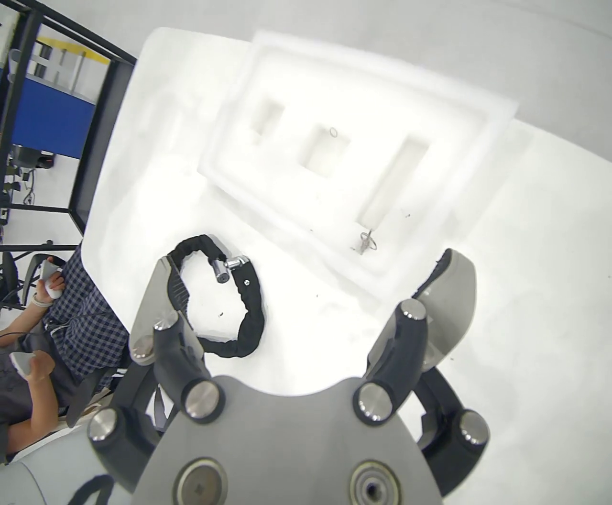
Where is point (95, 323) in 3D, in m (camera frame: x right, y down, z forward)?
(-0.595, 0.240, 0.636)

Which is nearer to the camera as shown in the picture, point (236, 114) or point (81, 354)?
point (236, 114)

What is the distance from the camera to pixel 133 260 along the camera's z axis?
467 mm

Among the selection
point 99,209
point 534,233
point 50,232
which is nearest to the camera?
point 534,233

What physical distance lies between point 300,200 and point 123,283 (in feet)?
1.527

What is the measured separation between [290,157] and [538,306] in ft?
0.976

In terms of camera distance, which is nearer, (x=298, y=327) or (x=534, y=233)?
(x=534, y=233)

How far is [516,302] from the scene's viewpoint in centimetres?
20.3

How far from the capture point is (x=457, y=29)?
0.715 m

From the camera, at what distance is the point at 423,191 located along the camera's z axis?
211 millimetres

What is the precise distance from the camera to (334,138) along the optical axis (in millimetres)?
250

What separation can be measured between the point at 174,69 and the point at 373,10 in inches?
36.22

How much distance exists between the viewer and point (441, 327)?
3.22 inches

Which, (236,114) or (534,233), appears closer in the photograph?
(534,233)

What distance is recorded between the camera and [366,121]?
0.235 m

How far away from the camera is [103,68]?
5.707 feet

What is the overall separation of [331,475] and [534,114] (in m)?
1.027

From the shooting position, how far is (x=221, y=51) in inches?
14.06

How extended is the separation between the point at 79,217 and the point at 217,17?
1347mm

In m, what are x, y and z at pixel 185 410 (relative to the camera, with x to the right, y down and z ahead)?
(-0.027, 0.041, 0.053)

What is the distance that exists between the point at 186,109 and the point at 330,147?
1.001ft

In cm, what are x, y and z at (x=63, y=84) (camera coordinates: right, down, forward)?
(-227.2, -152.0, 198.2)

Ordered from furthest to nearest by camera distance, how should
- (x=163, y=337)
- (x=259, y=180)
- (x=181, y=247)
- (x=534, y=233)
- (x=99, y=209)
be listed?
(x=99, y=209)
(x=181, y=247)
(x=259, y=180)
(x=534, y=233)
(x=163, y=337)
